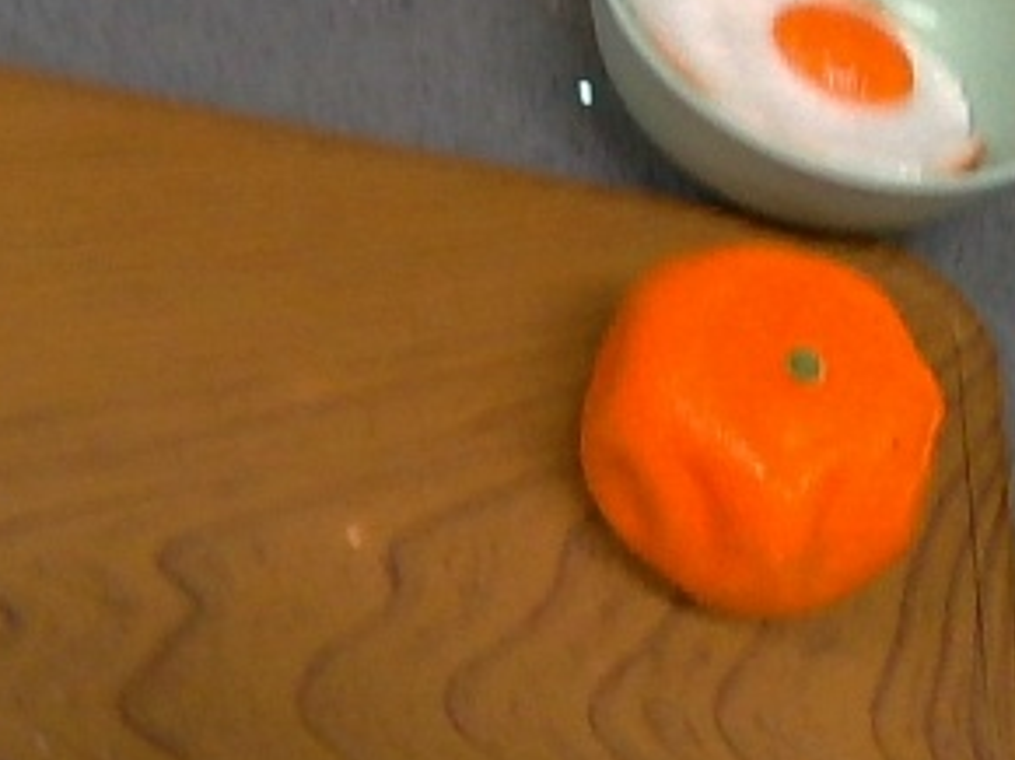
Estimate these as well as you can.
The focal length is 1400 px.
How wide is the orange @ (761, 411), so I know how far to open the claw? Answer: I'd estimate 6.6cm.
